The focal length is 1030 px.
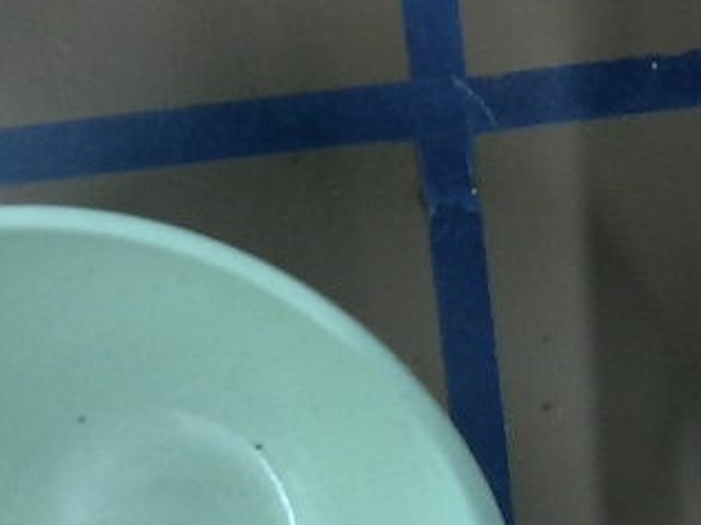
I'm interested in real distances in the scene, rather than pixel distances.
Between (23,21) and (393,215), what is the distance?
0.072m

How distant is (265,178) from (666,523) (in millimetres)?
98

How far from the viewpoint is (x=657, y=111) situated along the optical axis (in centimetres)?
17.9

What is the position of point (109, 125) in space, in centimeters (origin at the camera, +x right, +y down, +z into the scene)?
(-4.2, -2.4, 18.6)

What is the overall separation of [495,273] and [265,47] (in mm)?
57

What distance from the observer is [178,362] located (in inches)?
6.92

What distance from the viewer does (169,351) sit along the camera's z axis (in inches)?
6.86

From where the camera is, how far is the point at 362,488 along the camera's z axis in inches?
6.89

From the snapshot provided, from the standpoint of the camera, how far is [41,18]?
0.184m

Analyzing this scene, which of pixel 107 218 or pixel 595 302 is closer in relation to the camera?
pixel 107 218

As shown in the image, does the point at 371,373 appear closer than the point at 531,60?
Yes

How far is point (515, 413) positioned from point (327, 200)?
0.052m

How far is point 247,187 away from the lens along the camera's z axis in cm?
18.6

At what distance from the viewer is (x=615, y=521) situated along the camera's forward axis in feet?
0.620

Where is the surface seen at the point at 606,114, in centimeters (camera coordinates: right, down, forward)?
(4.5, -2.6, 18.0)

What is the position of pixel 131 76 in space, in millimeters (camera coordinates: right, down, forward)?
(-38, -32, 184)

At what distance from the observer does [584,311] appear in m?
0.184

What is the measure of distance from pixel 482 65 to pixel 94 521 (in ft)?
0.353

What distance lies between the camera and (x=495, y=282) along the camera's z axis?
0.185 m

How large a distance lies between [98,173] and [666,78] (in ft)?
0.333

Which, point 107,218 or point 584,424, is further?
point 584,424
